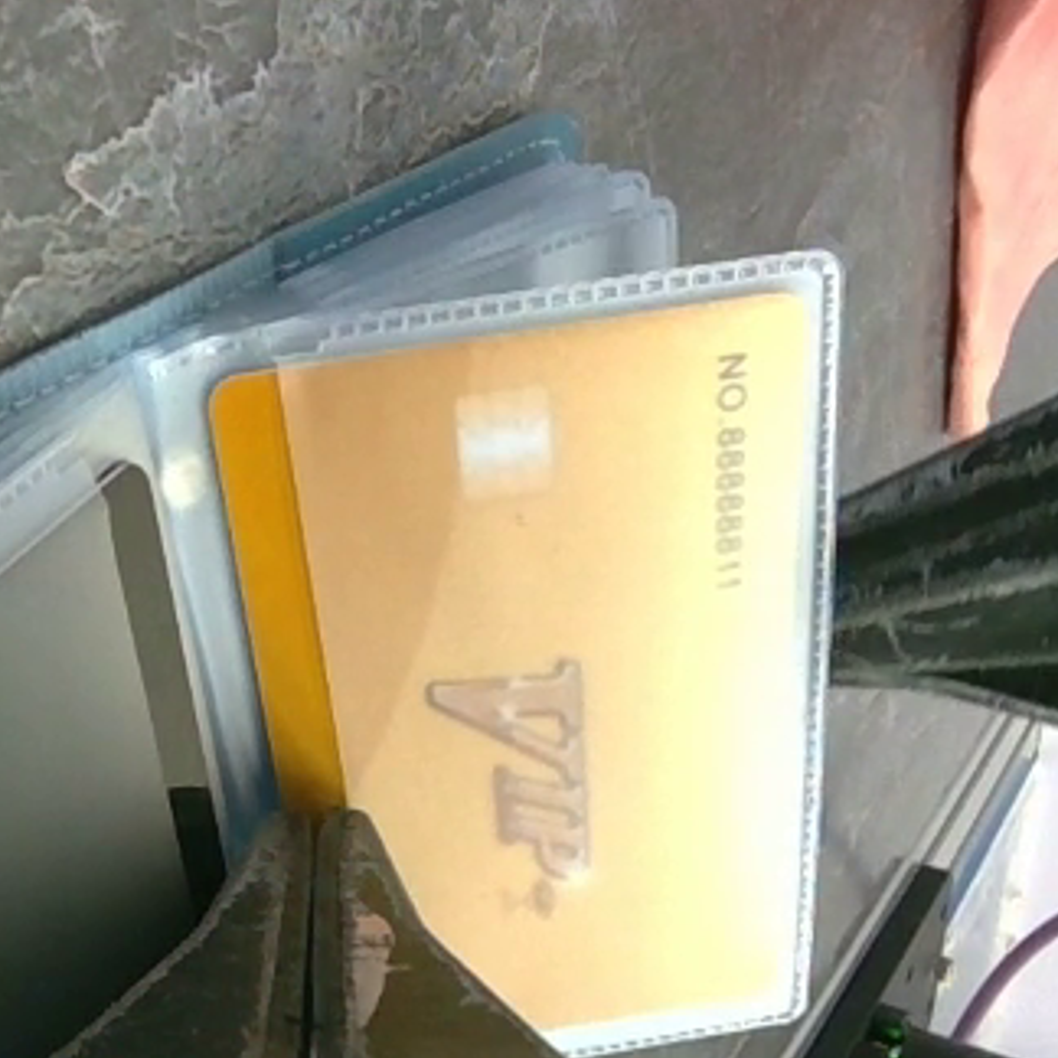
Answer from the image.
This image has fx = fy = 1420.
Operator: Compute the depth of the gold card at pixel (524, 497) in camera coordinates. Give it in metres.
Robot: 0.133 metres.
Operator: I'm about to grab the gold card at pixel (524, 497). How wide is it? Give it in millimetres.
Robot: 56 millimetres.
